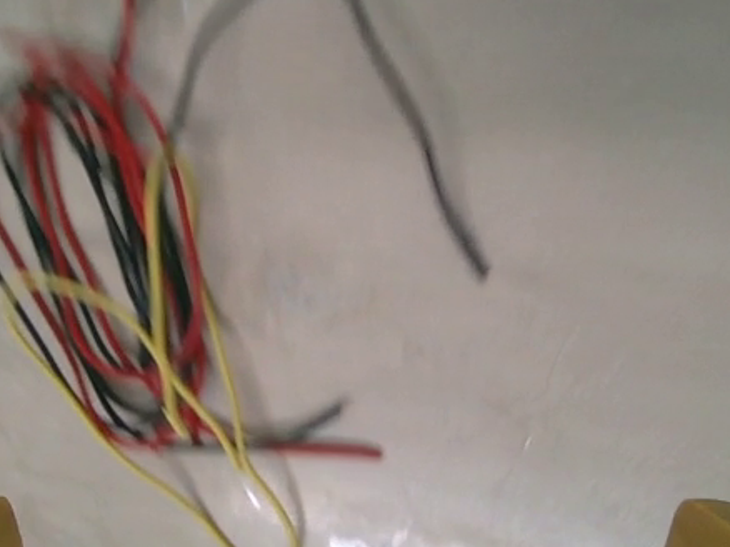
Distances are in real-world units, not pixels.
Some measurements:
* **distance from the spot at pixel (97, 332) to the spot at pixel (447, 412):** 16cm
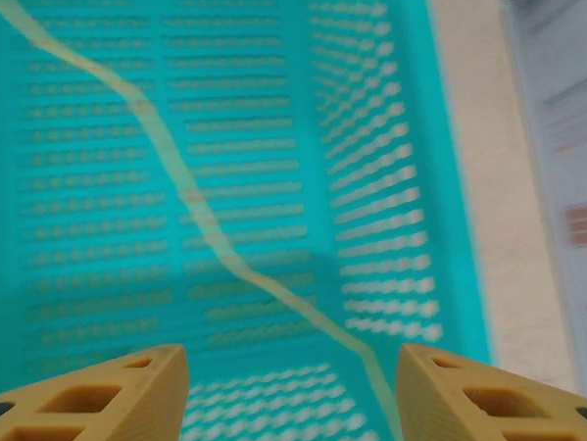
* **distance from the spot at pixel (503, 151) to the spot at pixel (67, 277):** 32cm
